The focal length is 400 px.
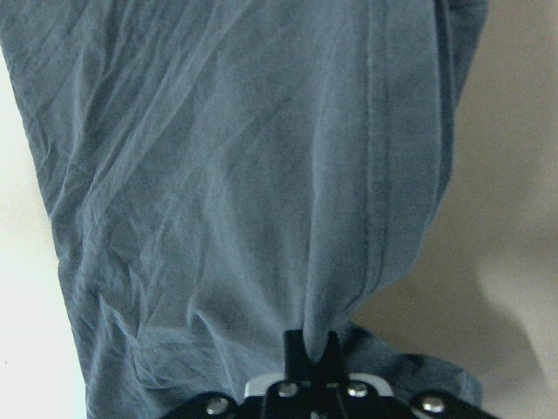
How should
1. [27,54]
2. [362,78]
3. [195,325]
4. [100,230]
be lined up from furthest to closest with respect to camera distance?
[27,54]
[100,230]
[195,325]
[362,78]

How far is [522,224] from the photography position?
0.531 feet

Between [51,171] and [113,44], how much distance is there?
0.124 meters

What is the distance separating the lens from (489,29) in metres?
0.164

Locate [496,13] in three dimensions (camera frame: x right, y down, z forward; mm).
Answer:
(88, -79, 163)

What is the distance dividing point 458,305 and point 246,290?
0.100 metres

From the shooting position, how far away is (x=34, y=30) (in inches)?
13.03

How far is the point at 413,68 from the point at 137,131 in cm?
18.7

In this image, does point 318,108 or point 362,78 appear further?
point 318,108

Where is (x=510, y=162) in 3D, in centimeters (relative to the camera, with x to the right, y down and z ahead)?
(9.3, -1.8, 16.3)

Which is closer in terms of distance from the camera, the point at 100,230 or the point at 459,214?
the point at 459,214

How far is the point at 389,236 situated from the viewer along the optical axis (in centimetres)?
15.4

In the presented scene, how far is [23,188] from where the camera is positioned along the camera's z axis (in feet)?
1.274

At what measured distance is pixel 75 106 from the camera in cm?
30.3

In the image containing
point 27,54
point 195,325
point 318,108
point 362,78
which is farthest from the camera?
point 27,54

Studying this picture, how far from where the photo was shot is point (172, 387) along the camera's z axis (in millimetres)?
260

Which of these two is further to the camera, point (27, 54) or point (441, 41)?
point (27, 54)

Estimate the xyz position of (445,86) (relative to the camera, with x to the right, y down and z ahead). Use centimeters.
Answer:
(6.5, -4.7, 15.8)

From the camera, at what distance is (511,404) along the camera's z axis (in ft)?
0.549

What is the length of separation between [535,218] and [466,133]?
4.4cm

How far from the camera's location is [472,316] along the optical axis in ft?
0.569

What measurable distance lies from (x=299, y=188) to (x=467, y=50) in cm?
9.3

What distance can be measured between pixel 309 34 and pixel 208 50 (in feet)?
0.213
